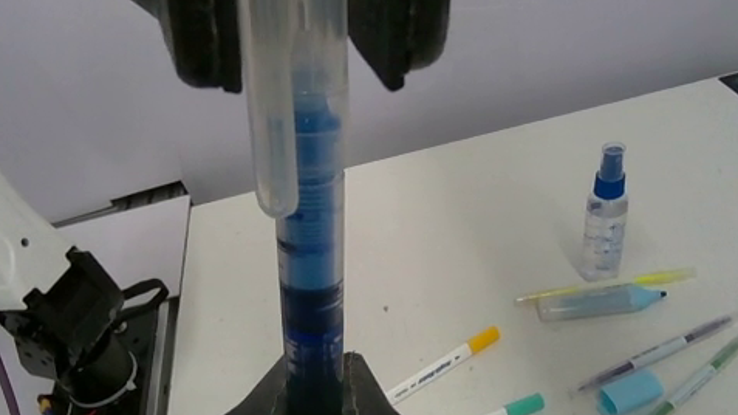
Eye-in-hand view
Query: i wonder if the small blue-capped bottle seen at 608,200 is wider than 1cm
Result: yes
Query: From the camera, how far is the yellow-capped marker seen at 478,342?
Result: About 51.0cm from the camera.
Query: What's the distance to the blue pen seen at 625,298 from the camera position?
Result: It's roughly 50.7cm from the lens.
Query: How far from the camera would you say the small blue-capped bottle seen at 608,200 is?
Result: That's 47.7cm.
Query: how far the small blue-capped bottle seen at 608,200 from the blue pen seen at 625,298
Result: Somewhere around 8.7cm.
